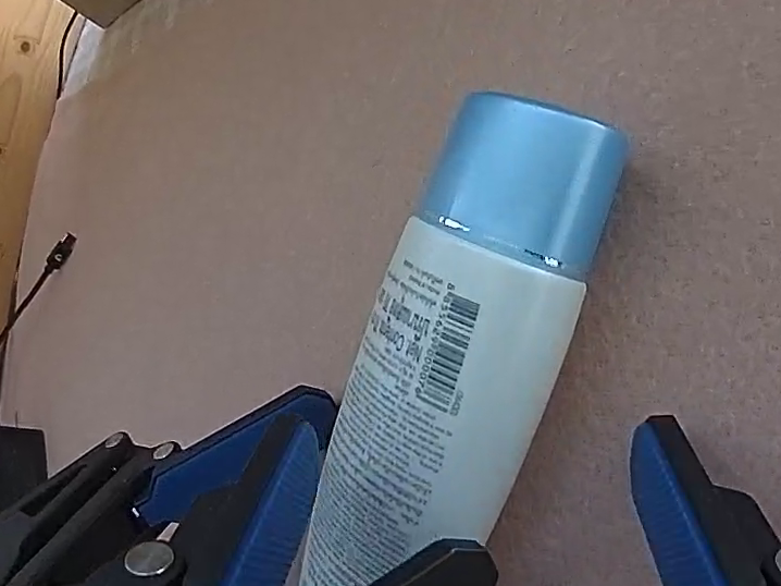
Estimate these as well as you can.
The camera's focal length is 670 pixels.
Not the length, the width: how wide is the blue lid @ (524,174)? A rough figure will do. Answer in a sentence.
The physical width of the blue lid @ (524,174) comes out to 4 centimetres.
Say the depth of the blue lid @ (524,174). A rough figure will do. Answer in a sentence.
The blue lid @ (524,174) lies at roughly 12 centimetres from the camera.
